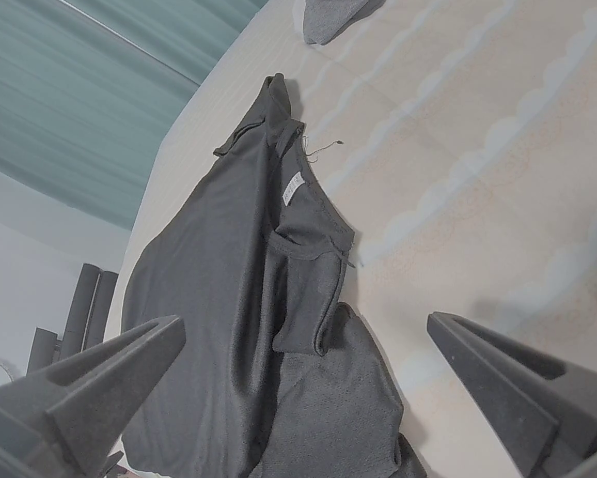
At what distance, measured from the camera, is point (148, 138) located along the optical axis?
1648 millimetres

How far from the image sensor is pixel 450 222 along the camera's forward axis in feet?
0.463

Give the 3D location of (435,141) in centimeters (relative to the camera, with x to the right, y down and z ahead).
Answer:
(9.3, -6.2, 15.9)

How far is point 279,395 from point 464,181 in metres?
0.190

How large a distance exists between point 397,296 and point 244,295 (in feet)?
0.405

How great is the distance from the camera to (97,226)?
6.997ft

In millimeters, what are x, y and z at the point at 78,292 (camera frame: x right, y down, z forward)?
(-1761, 502, 1811)

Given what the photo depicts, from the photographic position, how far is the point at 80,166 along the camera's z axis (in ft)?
5.566

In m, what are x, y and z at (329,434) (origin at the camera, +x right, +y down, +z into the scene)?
(0.018, 0.118, 0.145)

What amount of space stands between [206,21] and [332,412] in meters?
1.689

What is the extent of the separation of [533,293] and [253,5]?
1.656 meters

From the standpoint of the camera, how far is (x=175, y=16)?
105.6 cm

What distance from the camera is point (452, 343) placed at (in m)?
0.082

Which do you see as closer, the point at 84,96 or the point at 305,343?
the point at 305,343

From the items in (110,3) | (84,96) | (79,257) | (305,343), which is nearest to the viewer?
(305,343)

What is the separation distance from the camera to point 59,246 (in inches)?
70.75

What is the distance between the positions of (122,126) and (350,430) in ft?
6.728

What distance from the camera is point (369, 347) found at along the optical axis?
0.501 ft

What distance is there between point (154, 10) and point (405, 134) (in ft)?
5.390

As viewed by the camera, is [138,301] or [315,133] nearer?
[315,133]

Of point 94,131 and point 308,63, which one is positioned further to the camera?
point 94,131

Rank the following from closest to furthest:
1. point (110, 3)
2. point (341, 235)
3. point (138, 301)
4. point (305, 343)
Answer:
1. point (305, 343)
2. point (341, 235)
3. point (138, 301)
4. point (110, 3)

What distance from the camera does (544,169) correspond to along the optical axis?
10.5 cm
